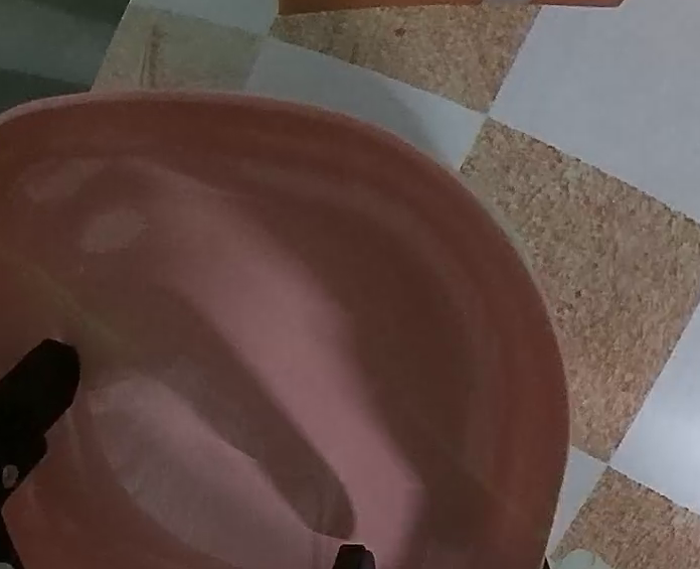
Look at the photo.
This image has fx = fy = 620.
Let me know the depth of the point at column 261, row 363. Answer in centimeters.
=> 13.0 cm.
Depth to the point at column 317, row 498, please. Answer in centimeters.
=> 13.0 cm.
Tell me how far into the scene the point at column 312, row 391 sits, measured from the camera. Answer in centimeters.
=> 12.7 cm.
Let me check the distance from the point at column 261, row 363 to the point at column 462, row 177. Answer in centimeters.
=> 6.5 cm.
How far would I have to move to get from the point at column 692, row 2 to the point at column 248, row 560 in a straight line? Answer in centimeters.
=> 17.4 cm.
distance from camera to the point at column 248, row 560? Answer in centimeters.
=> 13.8 cm.
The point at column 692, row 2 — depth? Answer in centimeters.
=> 12.6 cm.
